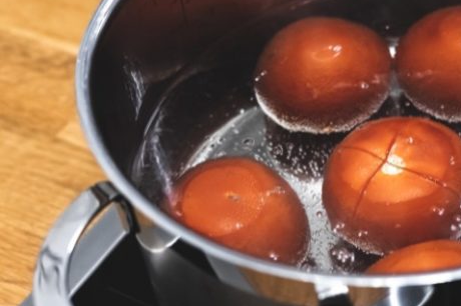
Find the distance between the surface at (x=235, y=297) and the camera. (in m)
0.576

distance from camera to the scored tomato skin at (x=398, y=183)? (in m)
0.612

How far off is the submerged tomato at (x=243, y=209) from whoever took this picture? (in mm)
613

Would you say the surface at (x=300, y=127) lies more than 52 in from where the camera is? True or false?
false

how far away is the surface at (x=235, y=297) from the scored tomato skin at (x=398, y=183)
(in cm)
7.8

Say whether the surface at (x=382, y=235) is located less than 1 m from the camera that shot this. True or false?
true

